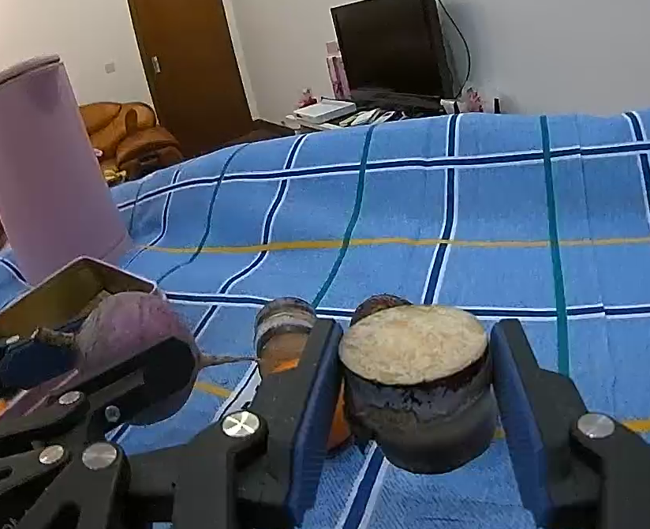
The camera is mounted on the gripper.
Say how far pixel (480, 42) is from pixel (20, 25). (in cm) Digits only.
395.6
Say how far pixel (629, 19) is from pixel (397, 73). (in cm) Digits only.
104.5
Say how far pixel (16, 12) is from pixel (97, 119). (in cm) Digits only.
137.6
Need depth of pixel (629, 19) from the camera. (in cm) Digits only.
101.6
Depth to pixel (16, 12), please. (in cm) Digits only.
323.5
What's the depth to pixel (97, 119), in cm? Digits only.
356.5
